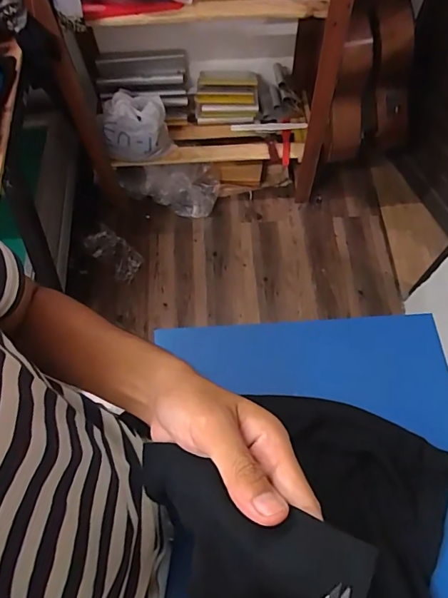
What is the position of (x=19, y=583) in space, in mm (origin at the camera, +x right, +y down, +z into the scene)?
(-135, 187, 295)

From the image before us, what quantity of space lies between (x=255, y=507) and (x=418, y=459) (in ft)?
1.754

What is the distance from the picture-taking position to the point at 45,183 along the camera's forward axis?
1.685 metres

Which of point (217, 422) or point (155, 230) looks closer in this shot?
point (217, 422)

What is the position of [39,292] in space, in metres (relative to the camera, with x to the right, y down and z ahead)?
(-0.181, -0.007, 0.440)

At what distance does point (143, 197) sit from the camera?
1.813m

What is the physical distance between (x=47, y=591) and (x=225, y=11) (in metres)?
1.287

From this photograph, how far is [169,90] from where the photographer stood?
1.667 metres

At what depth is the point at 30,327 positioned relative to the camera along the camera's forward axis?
428 mm

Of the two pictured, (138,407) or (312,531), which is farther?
(138,407)

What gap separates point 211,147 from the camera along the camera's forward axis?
1.628m

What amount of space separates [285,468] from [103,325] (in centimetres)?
22.5

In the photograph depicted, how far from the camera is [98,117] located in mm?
1501

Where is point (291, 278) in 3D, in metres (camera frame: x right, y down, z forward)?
(0.261, -0.079, 1.733)

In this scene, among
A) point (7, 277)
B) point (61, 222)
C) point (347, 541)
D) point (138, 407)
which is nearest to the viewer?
point (347, 541)

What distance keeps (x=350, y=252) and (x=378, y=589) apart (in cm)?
135.3

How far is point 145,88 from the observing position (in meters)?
1.644

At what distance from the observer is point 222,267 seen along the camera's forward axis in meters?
1.746

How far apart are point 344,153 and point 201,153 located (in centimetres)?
52.3

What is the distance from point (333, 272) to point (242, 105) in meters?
0.710

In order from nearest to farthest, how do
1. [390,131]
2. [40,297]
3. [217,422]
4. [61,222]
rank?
[217,422] < [40,297] < [390,131] < [61,222]

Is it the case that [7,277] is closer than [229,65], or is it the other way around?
[7,277]

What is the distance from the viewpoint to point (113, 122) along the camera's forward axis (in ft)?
4.920
